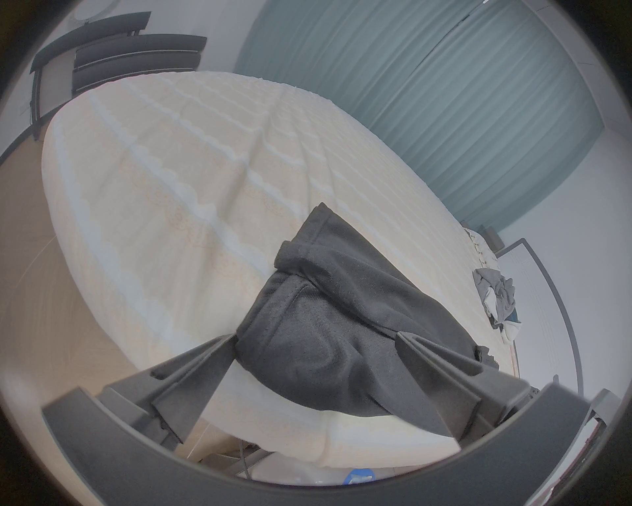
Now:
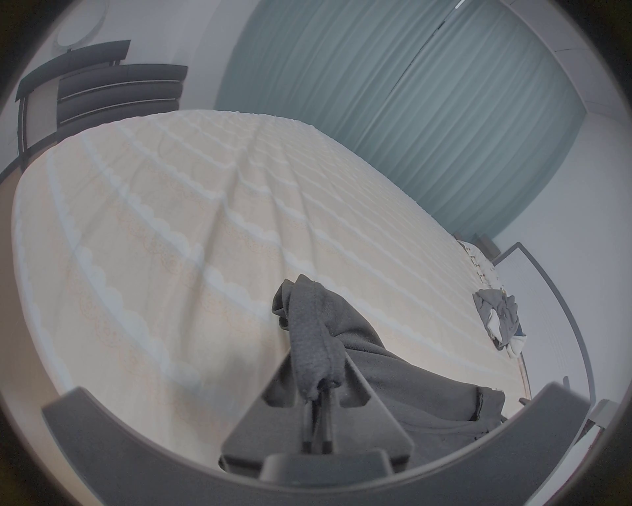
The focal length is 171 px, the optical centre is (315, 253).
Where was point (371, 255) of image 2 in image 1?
[380, 202]
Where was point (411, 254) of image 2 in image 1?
[416, 216]
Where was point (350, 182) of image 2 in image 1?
[363, 150]
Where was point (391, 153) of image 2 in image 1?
[405, 135]
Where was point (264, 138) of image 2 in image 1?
[287, 102]
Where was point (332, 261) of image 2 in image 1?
[348, 194]
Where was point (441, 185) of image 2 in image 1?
[452, 173]
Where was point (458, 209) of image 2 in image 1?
[467, 198]
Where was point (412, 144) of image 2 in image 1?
[427, 129]
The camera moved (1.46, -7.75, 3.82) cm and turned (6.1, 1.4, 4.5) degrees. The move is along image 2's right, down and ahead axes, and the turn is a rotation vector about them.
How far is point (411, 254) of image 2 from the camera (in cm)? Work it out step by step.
Match in image 1: (416, 216)
Lens distortion: too large to triangulate
Depth by eye ~ 39.5 cm
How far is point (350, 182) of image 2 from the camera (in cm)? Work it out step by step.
Match in image 1: (363, 150)
Lens distortion: too large to triangulate
Depth by eye ~ 49.9 cm
